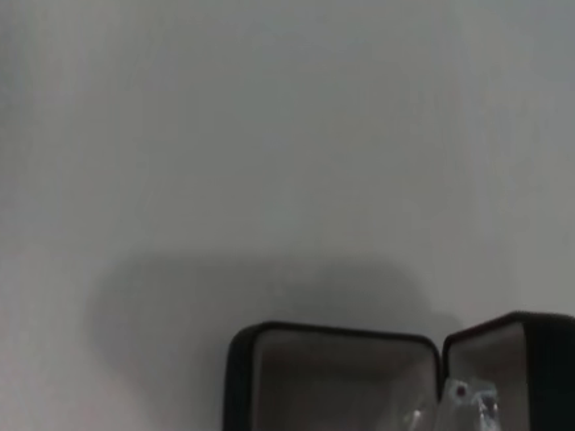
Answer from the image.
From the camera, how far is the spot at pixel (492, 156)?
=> about 0.304 metres
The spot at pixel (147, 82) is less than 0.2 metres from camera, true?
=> no
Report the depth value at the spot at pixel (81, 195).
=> about 0.223 metres
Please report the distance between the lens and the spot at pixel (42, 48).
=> about 0.227 metres
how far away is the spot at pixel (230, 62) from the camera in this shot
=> about 0.256 metres
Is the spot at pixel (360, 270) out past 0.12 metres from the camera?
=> yes
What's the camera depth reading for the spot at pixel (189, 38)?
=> about 0.251 metres
